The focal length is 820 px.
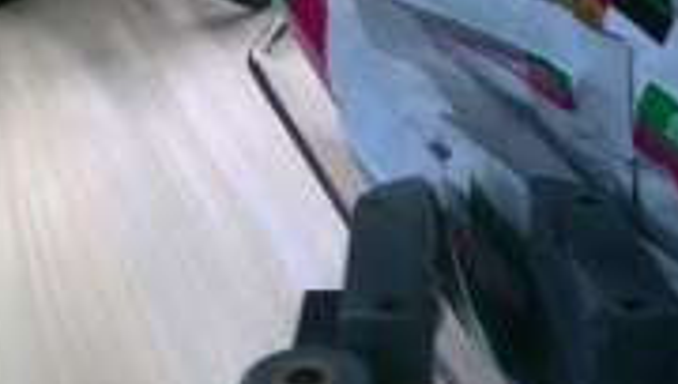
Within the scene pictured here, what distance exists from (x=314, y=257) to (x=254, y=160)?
0.155 feet

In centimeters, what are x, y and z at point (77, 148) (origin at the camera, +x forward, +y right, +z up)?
(28.9, -8.9, 1.5)

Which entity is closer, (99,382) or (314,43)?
(314,43)

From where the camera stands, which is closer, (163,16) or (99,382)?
(99,382)

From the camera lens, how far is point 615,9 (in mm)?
105

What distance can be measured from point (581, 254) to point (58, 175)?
0.233 metres

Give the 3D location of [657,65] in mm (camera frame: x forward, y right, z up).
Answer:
(103, 41, 16)

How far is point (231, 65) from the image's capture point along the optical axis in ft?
0.975

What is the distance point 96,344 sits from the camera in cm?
23.0

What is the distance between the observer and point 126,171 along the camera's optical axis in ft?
0.900

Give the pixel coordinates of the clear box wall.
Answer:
(310,129)

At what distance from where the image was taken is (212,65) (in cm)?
30.0

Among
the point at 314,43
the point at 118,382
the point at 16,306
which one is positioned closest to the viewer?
the point at 314,43

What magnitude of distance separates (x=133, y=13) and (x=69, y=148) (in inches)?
2.89

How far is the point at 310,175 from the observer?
25.2 centimetres

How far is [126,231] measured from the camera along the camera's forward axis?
256 millimetres

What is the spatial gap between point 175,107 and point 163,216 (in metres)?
0.050

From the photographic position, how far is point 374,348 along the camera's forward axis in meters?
0.075
